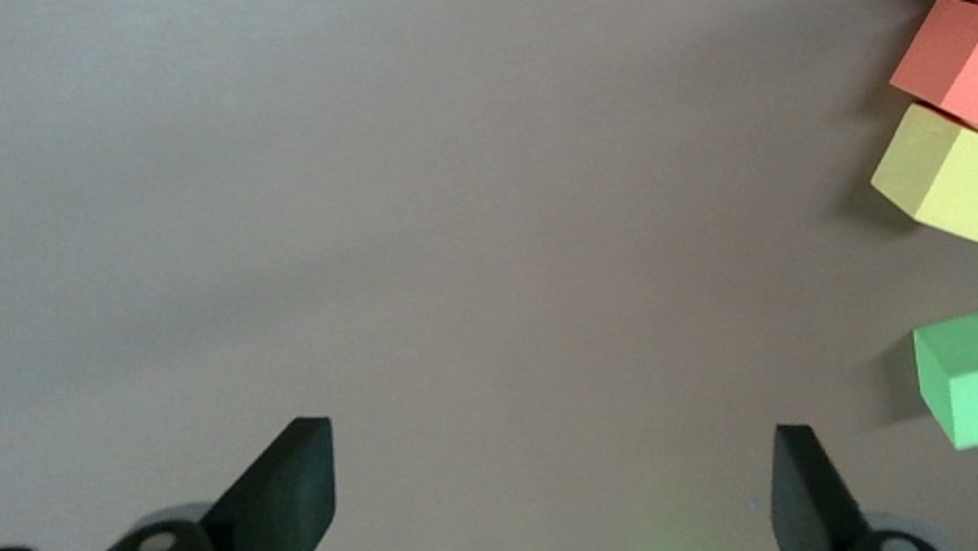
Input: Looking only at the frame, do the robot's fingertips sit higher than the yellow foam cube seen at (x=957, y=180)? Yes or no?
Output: no
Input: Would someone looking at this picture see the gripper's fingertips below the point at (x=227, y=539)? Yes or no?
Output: no
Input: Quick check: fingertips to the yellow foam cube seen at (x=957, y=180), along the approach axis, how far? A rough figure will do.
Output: roughly 11 in
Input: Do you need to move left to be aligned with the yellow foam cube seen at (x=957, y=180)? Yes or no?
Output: no
